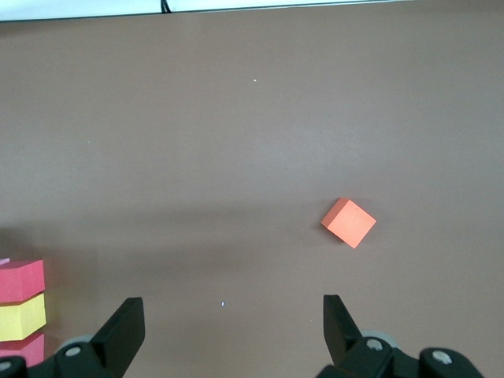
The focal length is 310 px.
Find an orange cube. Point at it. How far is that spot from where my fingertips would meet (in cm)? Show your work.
Where the fingertips would meet: pixel (233, 301), depth ≈ 16.4 cm
Orange cube: pixel (347, 220), depth ≈ 51.5 cm
Forward = object depth − fingertip depth = 51.5 − 16.4 = 35.1 cm
Right of the fingertips ≈ 16.9 cm
Down from the fingertips ≈ -0.8 cm
Total distance = √(forward² + right² + down²) = √(35.1² + 16.9² + (-0.8)²) = 39.0 cm
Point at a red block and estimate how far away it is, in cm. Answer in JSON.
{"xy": [21, 277], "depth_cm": 54.2}
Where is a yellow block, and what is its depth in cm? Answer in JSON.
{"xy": [21, 319], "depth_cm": 54.2}
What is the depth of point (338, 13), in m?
0.558
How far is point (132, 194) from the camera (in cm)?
58.5
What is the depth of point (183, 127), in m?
0.576
